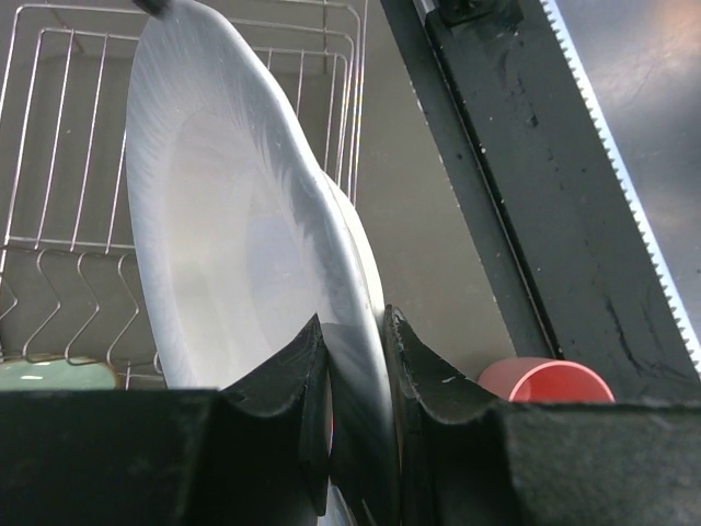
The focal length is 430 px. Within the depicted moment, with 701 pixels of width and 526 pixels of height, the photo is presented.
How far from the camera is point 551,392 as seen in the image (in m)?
0.34

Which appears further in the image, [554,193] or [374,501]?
[554,193]

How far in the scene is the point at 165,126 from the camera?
0.582ft

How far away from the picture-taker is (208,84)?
5.36 inches

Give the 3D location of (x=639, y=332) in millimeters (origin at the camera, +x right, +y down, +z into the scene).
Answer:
(264, 64, 394)

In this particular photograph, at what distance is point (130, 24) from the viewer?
41.1 cm

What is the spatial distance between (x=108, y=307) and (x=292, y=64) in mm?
285

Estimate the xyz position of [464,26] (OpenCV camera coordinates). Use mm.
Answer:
(108, -236, 422)

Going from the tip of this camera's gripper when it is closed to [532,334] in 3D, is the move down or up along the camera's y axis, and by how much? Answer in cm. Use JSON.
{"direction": "down", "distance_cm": 4.9}

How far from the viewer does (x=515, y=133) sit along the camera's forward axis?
0.41m

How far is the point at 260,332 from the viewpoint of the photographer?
7.93 inches

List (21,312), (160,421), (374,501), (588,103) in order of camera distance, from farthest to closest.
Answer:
1. (588,103)
2. (21,312)
3. (374,501)
4. (160,421)

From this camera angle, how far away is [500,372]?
1.127 feet

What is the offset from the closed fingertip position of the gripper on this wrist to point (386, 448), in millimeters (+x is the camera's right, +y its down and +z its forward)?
(5, 19, -60)

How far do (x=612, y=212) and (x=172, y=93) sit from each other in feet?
1.31

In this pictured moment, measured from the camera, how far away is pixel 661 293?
0.40 m

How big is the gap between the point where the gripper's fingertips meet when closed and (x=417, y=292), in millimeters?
253

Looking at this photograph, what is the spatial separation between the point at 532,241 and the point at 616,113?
15.9 centimetres

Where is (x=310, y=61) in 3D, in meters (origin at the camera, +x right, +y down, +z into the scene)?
(-0.044, -0.196, 0.414)

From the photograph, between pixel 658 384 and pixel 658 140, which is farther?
pixel 658 140

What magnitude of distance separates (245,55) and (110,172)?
1.143 ft

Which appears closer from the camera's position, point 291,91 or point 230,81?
point 230,81

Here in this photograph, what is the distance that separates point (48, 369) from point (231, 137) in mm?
288

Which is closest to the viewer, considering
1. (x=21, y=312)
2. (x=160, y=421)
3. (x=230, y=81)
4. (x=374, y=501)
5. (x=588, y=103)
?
(x=160, y=421)

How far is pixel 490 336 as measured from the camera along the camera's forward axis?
0.39 metres

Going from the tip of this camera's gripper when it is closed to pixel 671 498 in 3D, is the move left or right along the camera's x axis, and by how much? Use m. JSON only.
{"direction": "right", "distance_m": 0.020}

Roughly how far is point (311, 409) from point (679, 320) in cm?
45.4
